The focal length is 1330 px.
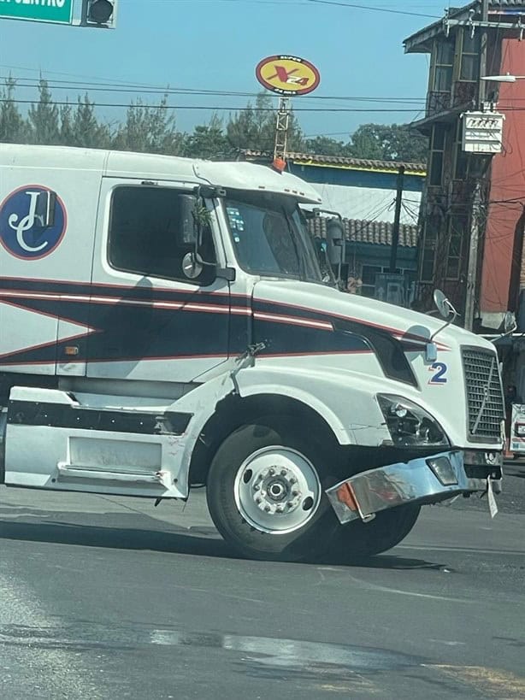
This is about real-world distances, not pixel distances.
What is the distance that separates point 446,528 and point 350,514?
20.0 ft

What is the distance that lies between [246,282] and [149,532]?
334 centimetres

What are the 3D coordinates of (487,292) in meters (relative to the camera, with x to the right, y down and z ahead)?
(7.43, -1.89, 43.75)

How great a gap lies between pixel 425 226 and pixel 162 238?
38.8 meters

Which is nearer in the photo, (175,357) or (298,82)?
(175,357)

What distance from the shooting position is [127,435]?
421 inches

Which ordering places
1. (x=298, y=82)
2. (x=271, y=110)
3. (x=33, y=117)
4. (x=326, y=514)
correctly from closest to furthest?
(x=326, y=514) < (x=298, y=82) < (x=33, y=117) < (x=271, y=110)

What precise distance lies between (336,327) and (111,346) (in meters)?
1.87

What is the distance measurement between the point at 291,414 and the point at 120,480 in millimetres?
1476

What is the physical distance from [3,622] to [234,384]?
3776 millimetres

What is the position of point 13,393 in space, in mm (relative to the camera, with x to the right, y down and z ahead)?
(-2045, 358, 10883)

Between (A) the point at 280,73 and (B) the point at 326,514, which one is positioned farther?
(A) the point at 280,73

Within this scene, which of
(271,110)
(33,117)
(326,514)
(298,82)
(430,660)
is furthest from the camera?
(271,110)

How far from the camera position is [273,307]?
418 inches

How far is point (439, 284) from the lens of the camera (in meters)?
47.1

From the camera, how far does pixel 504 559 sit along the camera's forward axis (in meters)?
12.3

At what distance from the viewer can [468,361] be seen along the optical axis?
10.6 metres

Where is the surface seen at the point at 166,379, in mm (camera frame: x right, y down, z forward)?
(-783, 243, 10789)

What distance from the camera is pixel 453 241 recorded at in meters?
46.9

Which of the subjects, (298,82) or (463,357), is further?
(298,82)

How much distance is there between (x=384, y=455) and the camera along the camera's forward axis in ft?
34.2

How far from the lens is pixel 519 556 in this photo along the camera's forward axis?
12.7 meters

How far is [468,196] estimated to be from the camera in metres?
45.7
